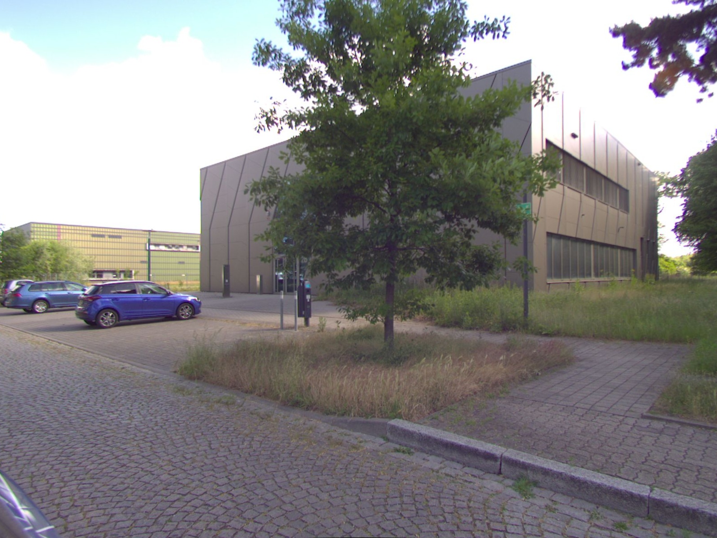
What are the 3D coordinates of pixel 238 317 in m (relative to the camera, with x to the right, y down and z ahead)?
(-4.51, 1.78, 16.93)

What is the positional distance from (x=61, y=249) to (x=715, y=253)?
78.6 metres

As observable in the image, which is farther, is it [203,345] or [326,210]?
[203,345]

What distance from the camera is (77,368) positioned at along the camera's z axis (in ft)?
26.5

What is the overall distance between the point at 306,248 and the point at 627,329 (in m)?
7.34

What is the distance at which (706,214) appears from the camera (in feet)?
134

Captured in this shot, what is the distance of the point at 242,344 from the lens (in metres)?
10.7

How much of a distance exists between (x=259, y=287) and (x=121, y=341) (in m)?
18.2

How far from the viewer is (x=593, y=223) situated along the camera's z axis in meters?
25.0

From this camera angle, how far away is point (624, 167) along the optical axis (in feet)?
103

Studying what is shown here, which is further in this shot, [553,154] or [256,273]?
[256,273]

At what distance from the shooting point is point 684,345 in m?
8.74

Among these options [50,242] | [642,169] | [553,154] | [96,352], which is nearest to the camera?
[553,154]

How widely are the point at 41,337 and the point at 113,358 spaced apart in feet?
18.8

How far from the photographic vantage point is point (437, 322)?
1328 cm

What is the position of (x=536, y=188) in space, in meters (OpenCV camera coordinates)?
(2.14, -0.94, 5.35)

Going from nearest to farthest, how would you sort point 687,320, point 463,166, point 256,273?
1. point 463,166
2. point 687,320
3. point 256,273

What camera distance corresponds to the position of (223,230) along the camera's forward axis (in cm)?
3450

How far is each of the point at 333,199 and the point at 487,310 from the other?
7.01m

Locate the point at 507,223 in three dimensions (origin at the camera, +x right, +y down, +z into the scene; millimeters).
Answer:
(2204, -648, 6548)

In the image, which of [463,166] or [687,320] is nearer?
[463,166]

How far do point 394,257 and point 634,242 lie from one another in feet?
105

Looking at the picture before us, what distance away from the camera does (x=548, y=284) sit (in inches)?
764
